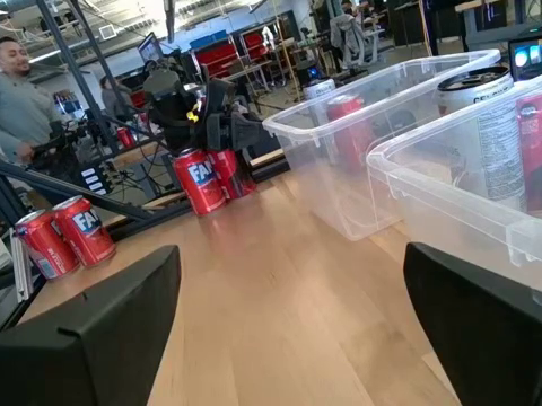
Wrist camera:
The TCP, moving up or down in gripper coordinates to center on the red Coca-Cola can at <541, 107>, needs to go 1.0 inches up.
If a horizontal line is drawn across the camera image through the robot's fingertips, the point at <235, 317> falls below it.
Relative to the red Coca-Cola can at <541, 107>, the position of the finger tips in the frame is lower.
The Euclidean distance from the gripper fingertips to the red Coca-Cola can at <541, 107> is 11.7 inches.
